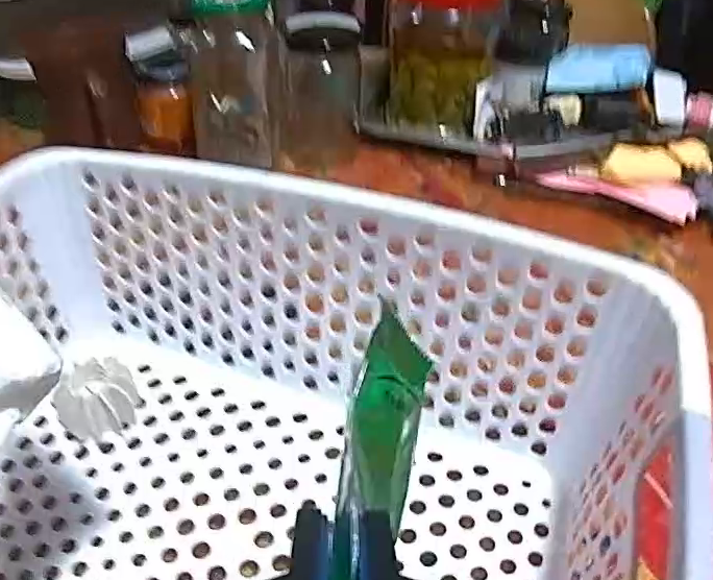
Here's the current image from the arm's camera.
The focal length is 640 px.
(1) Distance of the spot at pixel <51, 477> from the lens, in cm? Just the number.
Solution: 27.3
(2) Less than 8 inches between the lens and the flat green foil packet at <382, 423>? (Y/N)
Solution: Y.
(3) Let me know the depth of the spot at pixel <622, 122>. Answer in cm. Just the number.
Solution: 50.0
